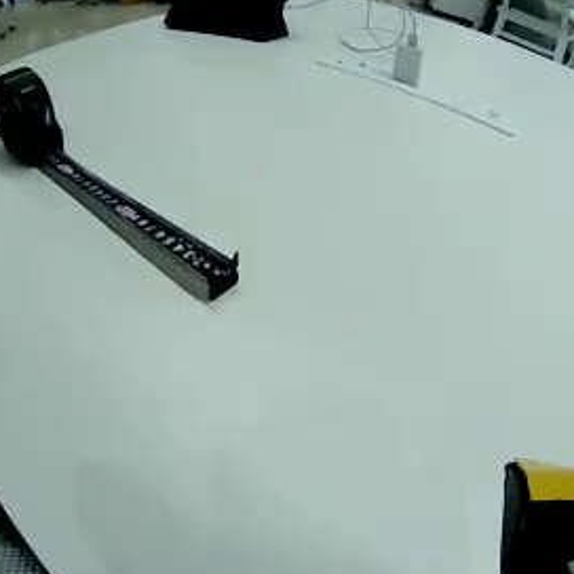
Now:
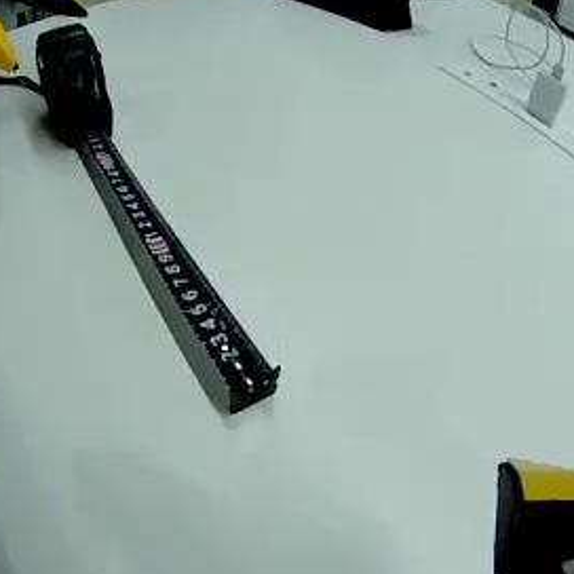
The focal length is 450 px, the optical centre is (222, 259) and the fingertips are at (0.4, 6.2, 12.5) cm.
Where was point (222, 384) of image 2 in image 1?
[201, 281]
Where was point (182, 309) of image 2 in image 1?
[159, 243]
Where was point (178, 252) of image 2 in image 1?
[143, 211]
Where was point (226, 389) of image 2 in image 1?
[204, 281]
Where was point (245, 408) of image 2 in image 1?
[221, 294]
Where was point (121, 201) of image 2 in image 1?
[88, 192]
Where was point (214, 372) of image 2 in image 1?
[193, 275]
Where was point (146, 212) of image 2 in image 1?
[110, 193]
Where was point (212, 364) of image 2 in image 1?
[190, 270]
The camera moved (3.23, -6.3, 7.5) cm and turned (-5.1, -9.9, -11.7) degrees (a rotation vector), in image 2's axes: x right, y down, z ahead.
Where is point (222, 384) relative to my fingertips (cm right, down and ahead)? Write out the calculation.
Same point in image 1: (201, 281)
Lens distortion: small
Corrected for the turn = (201, 281) rotated by (5.1, 9.9, 11.7) degrees = (279, 244)
Shift in y = 244 - 384 = -140 px
Pixels from centre = 244 - 259 = -15 px
Depth = (focal length × move down - pixels from centre × move ahead) / shift = (450 × (-6.3) - (-15) × 7.5) / (-140) = (-2835 - (-112.5)) / (-140) = -2722.5 / (-140) = 19.4 cm
Right of the camera ≈ 0.0 cm
Down from the camera ≈ 5.6 cm
From the fingertips = (right, down, depth) - fingertips = (0.0, 5.6, 19.4) - (0.4, 6.2, 12.5) = (-0.4, -0.6, 6.9) cm
If I closed now, would that point be between the fingertips? no
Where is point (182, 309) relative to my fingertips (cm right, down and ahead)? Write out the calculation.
Same point in image 1: (159, 243)
Lens distortion: small
Corrected for the turn = (159, 243) rotated by (5.1, 9.9, 11.7) degrees = (245, 199)
Shift in y = 199 - 309 = -110 px
Pixels from centre = 199 - 259 = -60 px
Depth = (focal length × move down - pixels from centre × move ahead) / shift = (450 × (-6.3) - (-60) × 7.5) / (-110) = (-2835 - (-450)) / (-110) = -2385 / (-110) = 21.7 cm
Right of the camera = (x - centre x) × depth / focal length = (182 - 222) × 21.7 / 450 = -1.9 cm
Down from the camera = (y - centre y) × depth / focal length = (309 - 259) × 21.7 / 450 = 2.4 cm
From the fingertips = (right, down, depth) - fingertips = (-1.9, 2.4, 21.7) - (0.4, 6.2, 12.5) = (-2.3, -3.8, 9.2) cm
If I closed now, would that point be between the fingertips? no
